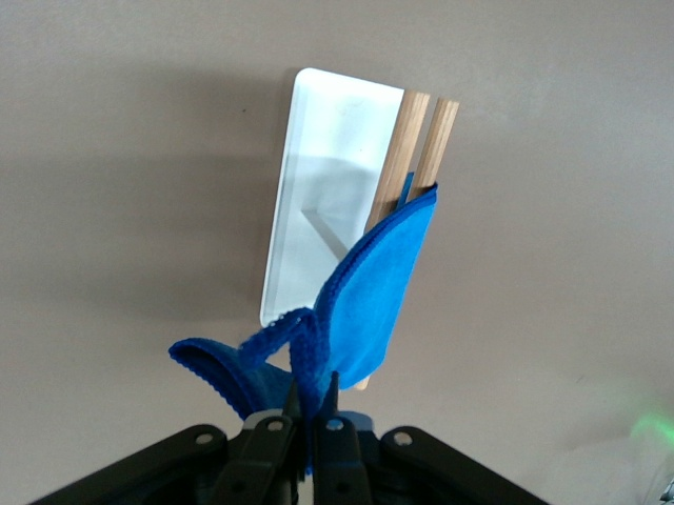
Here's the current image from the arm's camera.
- Compute the norm of the vector from the rods near (436,144) to the point at (233,288). I need it in centimetres. Round it. Answer in JSON.
- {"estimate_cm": 23}
- Please compare the point at (293,301) and the towel near (368,300) and say which is nearer to the camera. Answer in JSON.
- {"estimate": "towel near (368,300)"}
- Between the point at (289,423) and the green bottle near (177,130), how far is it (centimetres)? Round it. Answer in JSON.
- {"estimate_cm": null}
- Does this frame include the tray? Answer in JSON.
- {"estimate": true}
